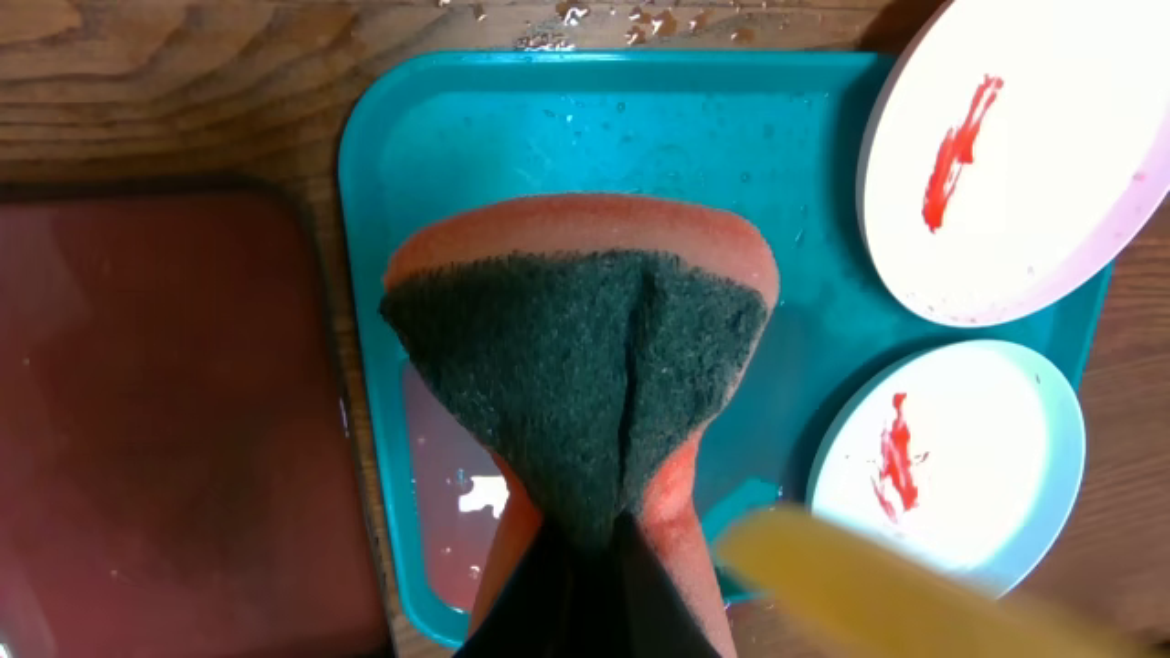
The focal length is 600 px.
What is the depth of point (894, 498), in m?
0.364
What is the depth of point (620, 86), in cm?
25.9
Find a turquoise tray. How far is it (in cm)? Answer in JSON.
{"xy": [713, 128], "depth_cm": 27.6}
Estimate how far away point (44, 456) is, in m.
0.253
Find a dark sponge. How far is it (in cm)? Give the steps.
Pixel: (578, 350)
Edge pixels: (477, 438), (660, 254)
Size in pixels = sqrt((660 - 477)^2 + (438 - 254)^2) = 260 px
Real size: about 3.7 cm
Depth = focal length * real size / size in pixels = 600 * 3.7 / 260 = 8.5 cm
